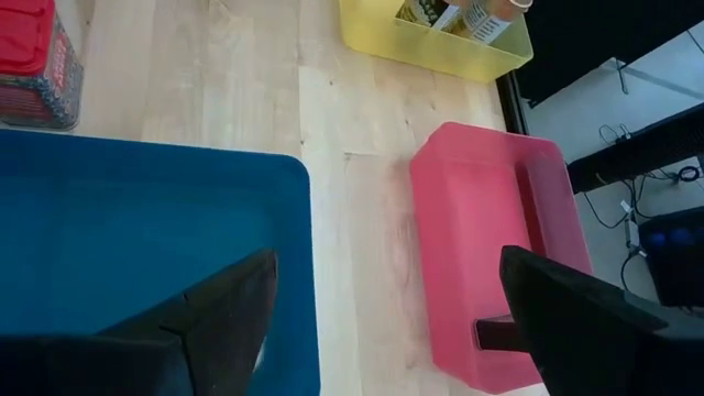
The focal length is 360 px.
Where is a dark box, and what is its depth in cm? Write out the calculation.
Position in the image: (495, 331)
Edge pixels: (502, 316), (502, 350)
Size in pixels = 350 − 316 = 34 px
True size ≈ 3.3 cm
Distance = focal length × true size / size in pixels = 360 × 3.3 / 34 = 34.9 cm
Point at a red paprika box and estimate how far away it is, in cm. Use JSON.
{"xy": [33, 55], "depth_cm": 21.4}
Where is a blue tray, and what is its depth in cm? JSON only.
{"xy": [133, 242], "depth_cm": 27.8}
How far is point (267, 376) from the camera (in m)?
0.289
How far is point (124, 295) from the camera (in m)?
0.266
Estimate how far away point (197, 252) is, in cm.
29.5
